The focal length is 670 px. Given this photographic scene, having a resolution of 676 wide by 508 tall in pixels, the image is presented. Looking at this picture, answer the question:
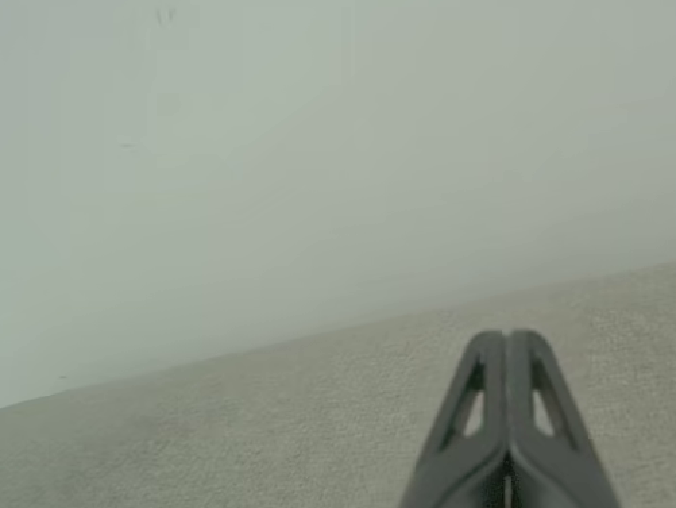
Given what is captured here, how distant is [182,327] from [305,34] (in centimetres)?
37.1

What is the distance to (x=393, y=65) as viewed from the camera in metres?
0.59

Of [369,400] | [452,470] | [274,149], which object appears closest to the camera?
[452,470]

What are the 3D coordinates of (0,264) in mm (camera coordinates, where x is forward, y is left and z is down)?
(855, 375, 15)

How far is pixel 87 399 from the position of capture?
0.61m

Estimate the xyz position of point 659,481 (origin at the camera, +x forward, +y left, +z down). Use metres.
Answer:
(0.237, -0.126, 0.090)

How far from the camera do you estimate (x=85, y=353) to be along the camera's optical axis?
88.1 centimetres

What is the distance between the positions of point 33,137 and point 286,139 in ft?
0.89

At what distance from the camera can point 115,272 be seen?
802mm

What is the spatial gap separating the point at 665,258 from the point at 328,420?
37.4 cm

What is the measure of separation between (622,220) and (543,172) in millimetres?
87

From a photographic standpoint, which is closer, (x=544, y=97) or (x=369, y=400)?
(x=369, y=400)

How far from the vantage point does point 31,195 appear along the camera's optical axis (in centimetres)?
79.2

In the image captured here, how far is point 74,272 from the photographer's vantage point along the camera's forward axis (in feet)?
2.70

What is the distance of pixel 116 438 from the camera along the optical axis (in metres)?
0.49

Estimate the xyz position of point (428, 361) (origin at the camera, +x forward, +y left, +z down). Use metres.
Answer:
(0.405, -0.055, 0.066)

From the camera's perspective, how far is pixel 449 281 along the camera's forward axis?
2.172 ft

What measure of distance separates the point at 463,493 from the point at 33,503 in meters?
0.45

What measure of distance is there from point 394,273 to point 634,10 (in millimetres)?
330

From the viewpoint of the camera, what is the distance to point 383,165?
0.63 meters

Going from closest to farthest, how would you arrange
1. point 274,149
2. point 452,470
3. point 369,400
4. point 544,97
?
1. point 452,470
2. point 369,400
3. point 544,97
4. point 274,149

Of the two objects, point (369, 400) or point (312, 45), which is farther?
point (312, 45)

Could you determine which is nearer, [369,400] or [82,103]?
[369,400]
